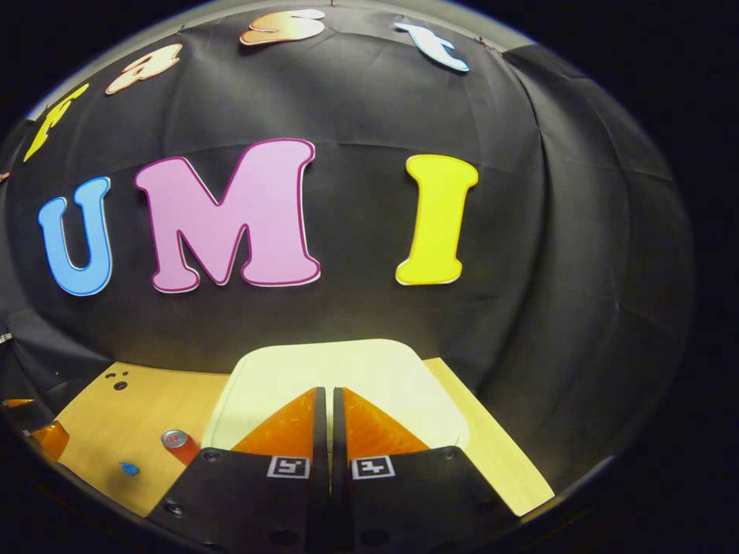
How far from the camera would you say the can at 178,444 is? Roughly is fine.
Around 21 centimeters.
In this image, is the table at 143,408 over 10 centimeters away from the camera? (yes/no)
Yes.
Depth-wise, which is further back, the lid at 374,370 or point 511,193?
Point 511,193.
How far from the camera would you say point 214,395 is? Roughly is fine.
Around 48 centimeters.
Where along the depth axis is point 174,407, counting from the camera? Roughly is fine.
Around 39 centimeters.
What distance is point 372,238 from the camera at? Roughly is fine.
Around 45 centimeters.
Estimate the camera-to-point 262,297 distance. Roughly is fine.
Around 45 centimeters.
